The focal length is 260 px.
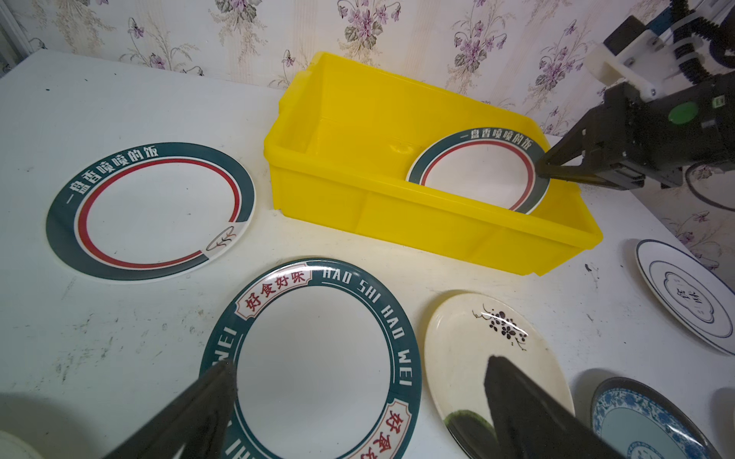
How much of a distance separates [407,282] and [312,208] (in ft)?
0.45

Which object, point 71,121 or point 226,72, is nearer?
point 71,121

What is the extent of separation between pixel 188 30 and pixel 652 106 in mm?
612

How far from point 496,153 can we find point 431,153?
0.09m

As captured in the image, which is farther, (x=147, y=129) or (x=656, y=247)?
(x=656, y=247)

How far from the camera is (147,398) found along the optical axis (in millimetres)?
191

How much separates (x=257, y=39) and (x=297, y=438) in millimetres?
541

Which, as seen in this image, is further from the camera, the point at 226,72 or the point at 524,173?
the point at 226,72

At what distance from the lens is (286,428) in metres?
0.20

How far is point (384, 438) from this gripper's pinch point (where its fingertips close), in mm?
150

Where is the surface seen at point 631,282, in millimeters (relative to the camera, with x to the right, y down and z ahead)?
(412, 81, 396)

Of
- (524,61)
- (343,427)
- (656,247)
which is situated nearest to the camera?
(343,427)

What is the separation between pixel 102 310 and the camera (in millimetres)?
217

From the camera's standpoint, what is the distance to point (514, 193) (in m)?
0.33

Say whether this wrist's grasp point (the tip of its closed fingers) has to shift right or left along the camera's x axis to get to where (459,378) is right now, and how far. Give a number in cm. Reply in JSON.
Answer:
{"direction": "right", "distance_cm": 9.4}

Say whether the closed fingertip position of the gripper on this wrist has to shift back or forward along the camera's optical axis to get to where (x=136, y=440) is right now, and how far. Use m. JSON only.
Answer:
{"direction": "back", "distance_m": 0.033}

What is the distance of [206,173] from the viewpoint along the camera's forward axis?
31.6cm

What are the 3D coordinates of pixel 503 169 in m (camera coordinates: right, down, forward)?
(0.189, -0.071, 0.345)

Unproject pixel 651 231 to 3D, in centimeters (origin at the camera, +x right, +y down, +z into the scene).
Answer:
(55.9, 1.1, 49.8)

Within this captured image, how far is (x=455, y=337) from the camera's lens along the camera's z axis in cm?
27.3

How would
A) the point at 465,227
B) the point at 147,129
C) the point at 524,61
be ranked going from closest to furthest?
the point at 465,227 < the point at 147,129 < the point at 524,61

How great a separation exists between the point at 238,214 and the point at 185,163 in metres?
0.10

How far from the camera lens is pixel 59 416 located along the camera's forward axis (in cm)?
17.5

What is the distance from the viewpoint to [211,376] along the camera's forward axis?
0.271 ft

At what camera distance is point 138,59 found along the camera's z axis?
1.433ft

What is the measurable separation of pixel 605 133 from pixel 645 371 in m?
0.28

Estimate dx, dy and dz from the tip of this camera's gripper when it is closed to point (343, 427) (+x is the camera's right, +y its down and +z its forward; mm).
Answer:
(-15, 98, 110)
